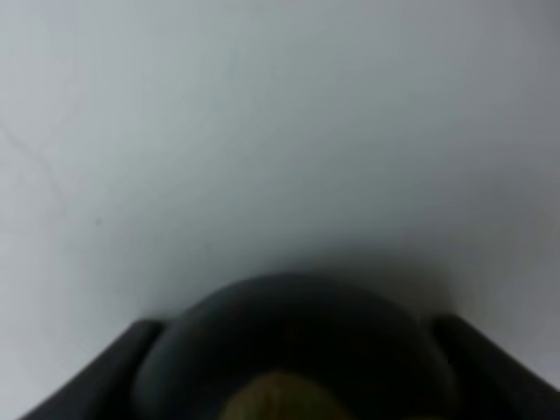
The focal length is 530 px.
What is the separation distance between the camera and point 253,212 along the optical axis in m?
0.124

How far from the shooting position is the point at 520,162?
0.125 meters

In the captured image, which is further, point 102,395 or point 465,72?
point 465,72

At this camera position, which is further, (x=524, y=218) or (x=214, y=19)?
(x=524, y=218)

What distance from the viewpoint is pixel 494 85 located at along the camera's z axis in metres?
0.119

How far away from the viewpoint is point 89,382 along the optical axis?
0.095 m

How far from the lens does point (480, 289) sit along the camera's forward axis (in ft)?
0.444

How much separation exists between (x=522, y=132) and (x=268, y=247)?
0.064 meters

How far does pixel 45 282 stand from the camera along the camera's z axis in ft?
0.413

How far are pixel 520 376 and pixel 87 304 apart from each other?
95 mm

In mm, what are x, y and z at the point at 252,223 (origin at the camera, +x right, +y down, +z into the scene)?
(-7, 3, 125)

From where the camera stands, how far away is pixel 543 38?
0.384ft

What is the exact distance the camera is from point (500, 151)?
0.124 meters

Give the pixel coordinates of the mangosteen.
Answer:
(297, 337)

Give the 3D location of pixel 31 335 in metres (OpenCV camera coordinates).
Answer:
(-0.060, 0.030, 0.130)

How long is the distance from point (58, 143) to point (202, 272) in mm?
43
